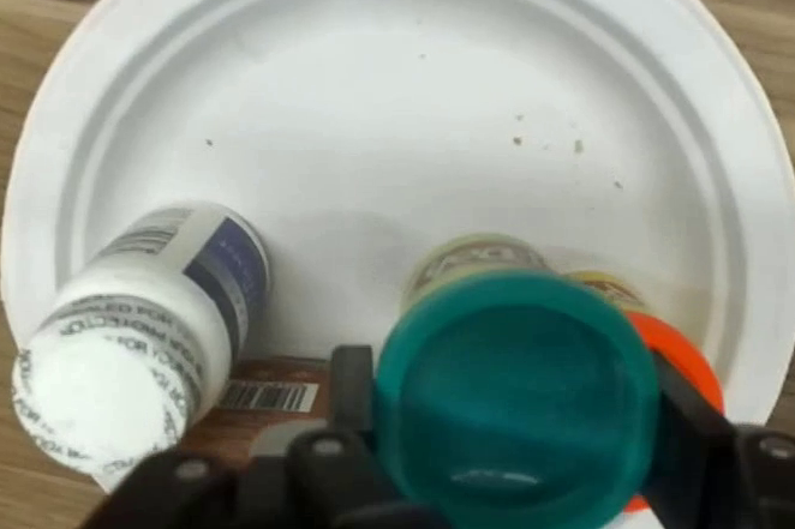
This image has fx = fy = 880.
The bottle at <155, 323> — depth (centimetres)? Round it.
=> 19cm
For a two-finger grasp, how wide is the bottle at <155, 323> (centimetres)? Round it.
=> 4cm
